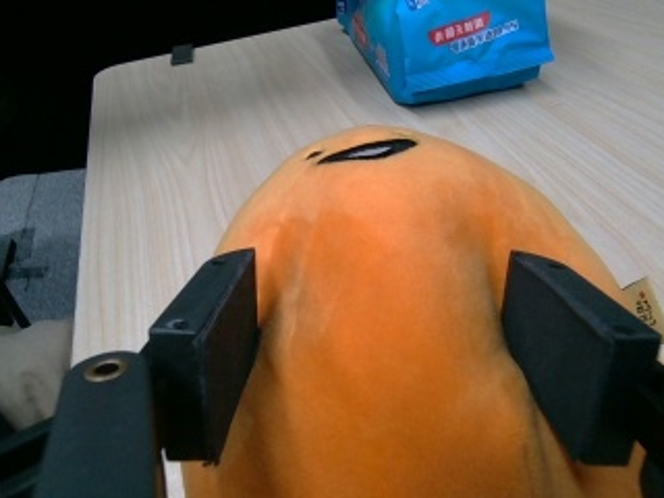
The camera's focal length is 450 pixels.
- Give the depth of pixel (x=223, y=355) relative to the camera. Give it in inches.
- The picture puts pixel (x=223, y=355) at a depth of 2.9 inches.
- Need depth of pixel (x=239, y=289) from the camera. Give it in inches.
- The distance between the lens and pixel (x=239, y=289) is 3.3 inches.
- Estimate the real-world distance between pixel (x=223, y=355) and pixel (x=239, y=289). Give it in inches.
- Straight-line distance, pixel (x=223, y=355) to pixel (x=239, y=289): 0.5 inches.
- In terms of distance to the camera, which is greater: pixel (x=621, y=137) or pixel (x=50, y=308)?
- As for pixel (x=621, y=137) and pixel (x=50, y=308), the farther away is pixel (x=50, y=308).
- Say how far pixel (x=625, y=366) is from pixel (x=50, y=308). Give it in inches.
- The 3D distance between pixel (x=625, y=366) and pixel (x=50, y=308) comes to 52.4 inches.
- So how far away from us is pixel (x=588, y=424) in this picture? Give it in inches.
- From the viewpoint of this photo, pixel (x=588, y=424) is 2.7 inches away.
